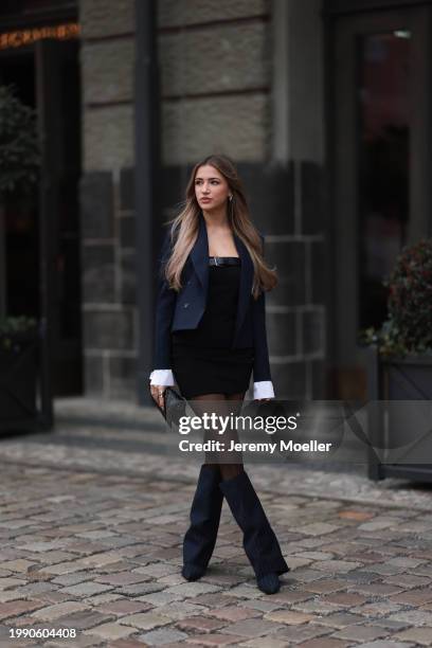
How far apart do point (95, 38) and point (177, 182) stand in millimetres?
1607

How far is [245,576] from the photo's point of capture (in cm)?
1096

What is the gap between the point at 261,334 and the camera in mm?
10773

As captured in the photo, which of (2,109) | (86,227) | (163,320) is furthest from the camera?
(86,227)

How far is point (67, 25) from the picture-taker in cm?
2225

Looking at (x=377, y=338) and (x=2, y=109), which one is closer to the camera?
(x=377, y=338)

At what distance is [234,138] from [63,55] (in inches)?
130

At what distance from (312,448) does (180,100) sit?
26.4 ft

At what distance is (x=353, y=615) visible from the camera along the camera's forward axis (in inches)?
385

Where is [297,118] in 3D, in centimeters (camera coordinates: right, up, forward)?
(62, 158, 1948)

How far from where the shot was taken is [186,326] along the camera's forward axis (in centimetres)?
1038

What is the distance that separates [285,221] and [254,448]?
8.28m

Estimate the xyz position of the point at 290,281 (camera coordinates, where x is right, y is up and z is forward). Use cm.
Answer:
(57, 33, 1948)

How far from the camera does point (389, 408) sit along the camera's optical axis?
47.2 feet

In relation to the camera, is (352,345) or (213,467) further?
(352,345)

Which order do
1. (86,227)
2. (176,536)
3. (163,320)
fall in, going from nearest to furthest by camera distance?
1. (163,320)
2. (176,536)
3. (86,227)

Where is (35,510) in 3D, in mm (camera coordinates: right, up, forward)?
(-977, -1012, 13711)

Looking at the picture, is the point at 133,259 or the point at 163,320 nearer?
the point at 163,320

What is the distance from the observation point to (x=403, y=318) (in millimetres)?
14273

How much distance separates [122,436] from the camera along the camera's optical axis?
18.6 meters

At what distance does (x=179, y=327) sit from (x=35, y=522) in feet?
9.77

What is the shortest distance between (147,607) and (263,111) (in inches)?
380

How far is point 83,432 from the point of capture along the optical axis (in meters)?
18.9
